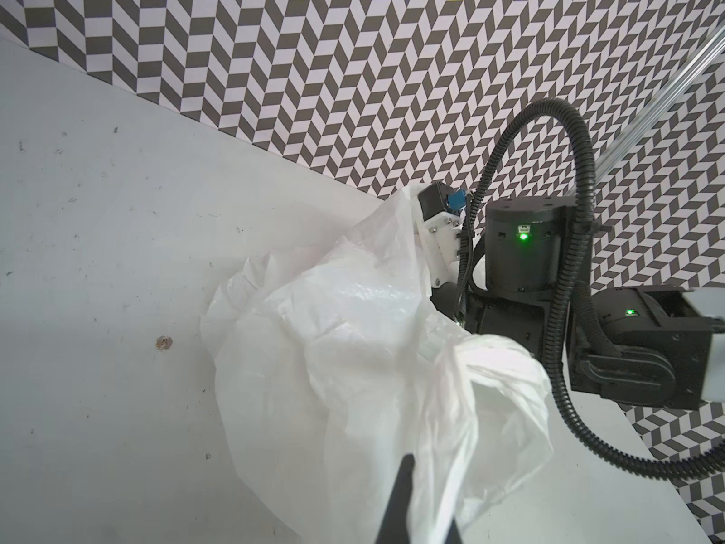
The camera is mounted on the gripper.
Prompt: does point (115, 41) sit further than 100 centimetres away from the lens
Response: No.

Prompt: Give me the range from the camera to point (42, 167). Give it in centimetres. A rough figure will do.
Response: About 33 centimetres from the camera.

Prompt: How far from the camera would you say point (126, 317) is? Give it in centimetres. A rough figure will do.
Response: I'd say 27 centimetres.

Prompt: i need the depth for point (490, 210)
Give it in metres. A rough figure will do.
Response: About 0.22 metres.

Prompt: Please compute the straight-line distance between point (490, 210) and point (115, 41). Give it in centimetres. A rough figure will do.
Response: 53 centimetres

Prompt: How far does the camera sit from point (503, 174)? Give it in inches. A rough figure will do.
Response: Point (503, 174) sits about 28 inches away.

